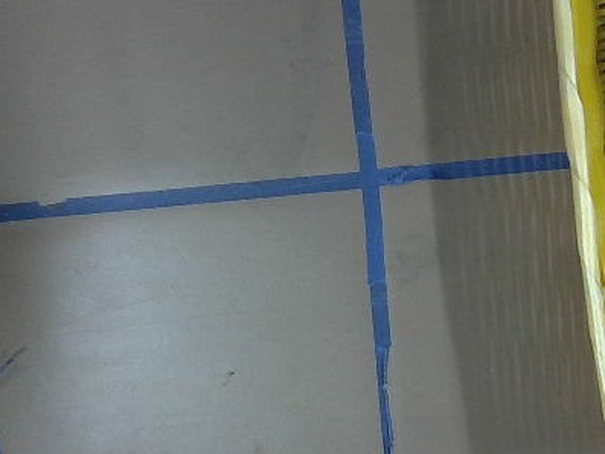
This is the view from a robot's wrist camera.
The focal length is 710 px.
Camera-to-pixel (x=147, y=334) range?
About 427 mm
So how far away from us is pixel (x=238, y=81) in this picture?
About 398 mm
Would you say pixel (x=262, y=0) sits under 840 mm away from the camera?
Yes
